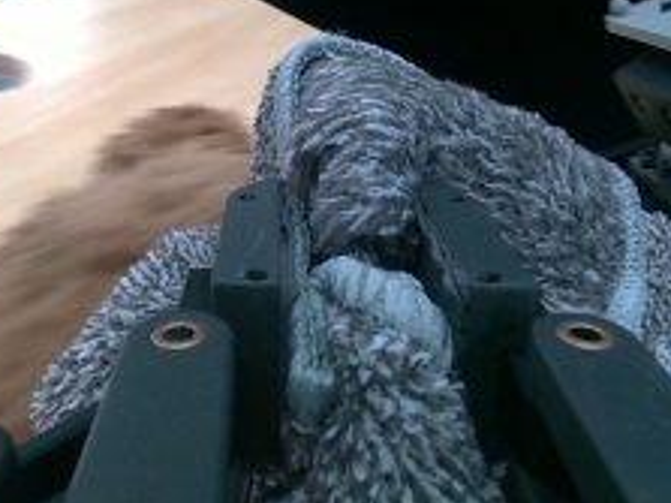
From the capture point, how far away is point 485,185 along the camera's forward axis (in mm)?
116

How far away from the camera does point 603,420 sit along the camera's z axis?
0.205 feet

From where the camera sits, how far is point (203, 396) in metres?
0.06

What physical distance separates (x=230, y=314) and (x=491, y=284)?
0.107ft

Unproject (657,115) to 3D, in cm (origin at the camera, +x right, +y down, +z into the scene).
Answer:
(10.6, -4.5, 21.9)

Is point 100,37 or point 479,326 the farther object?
point 100,37

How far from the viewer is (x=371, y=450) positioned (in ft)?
0.25

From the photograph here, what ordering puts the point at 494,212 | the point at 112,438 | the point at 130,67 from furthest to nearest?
the point at 130,67 > the point at 494,212 > the point at 112,438

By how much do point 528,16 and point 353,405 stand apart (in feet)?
3.75

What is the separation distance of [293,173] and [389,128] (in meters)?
0.02

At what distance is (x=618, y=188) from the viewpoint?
12.4 centimetres

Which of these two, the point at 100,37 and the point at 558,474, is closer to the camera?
the point at 558,474

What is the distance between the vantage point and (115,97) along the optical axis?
1.314 ft

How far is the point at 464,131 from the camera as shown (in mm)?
118

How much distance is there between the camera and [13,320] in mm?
264

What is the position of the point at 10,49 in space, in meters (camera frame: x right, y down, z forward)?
(-0.213, -0.132, 0.414)

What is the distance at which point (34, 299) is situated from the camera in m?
0.27

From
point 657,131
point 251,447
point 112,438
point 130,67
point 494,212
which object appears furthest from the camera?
point 130,67

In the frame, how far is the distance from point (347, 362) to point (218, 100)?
0.37m

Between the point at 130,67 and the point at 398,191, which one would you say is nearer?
the point at 398,191

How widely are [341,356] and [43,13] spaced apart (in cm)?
47.0

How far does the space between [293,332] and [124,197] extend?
10.71 inches

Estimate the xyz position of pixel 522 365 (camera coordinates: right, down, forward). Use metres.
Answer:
(0.022, 0.013, 0.078)
